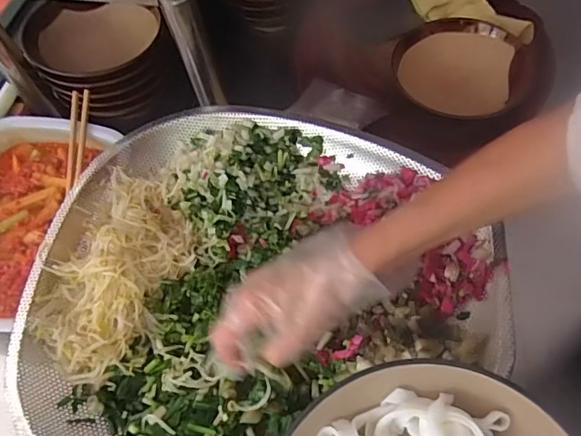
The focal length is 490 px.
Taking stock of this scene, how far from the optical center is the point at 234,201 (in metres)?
0.522

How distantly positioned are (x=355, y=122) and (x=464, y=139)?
15.4cm

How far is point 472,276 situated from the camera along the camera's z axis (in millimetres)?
433

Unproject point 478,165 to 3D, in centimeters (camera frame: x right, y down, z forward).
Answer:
(13.9, -3.9, 35.1)

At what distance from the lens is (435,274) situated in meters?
0.445

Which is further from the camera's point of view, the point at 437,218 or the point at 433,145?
the point at 433,145

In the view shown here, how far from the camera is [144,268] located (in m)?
0.487

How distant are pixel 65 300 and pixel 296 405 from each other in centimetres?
24.9

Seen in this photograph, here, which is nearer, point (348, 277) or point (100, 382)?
point (348, 277)

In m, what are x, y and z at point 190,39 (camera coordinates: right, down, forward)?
(-0.111, -0.200, 0.571)

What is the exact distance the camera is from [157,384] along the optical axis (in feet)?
1.499

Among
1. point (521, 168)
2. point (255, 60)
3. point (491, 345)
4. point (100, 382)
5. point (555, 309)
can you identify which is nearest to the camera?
point (521, 168)

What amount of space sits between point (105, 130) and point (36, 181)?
0.112 m

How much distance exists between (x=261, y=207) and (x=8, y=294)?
311 mm

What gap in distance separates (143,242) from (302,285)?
20.5 centimetres

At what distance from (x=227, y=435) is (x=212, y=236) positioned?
199 mm

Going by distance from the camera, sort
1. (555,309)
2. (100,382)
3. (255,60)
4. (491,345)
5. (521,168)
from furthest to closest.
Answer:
1. (255,60)
2. (555,309)
3. (100,382)
4. (491,345)
5. (521,168)

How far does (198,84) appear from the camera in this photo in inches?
24.37

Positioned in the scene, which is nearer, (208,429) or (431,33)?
(208,429)

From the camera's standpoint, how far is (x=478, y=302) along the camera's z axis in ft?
1.376

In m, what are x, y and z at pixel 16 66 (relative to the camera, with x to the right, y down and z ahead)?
(-0.359, -0.198, 0.686)

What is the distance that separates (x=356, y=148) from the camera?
0.528 m

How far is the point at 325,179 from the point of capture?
54.2cm
